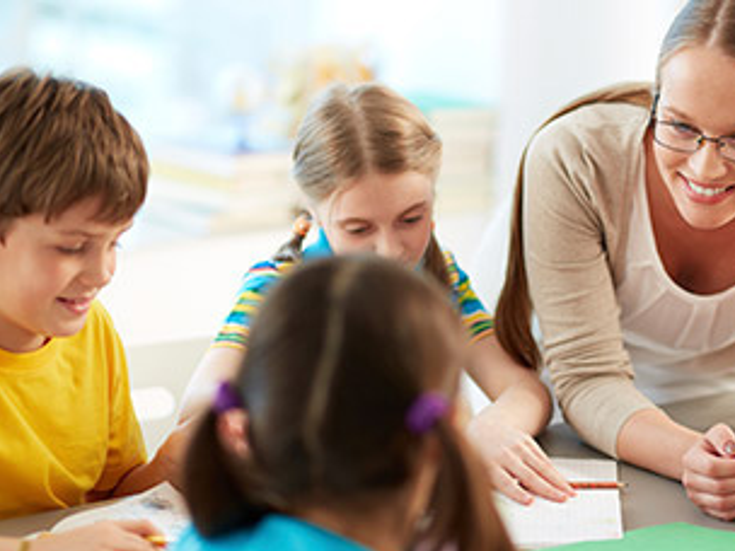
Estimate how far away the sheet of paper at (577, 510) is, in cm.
169.8
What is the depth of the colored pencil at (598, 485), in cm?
177.6
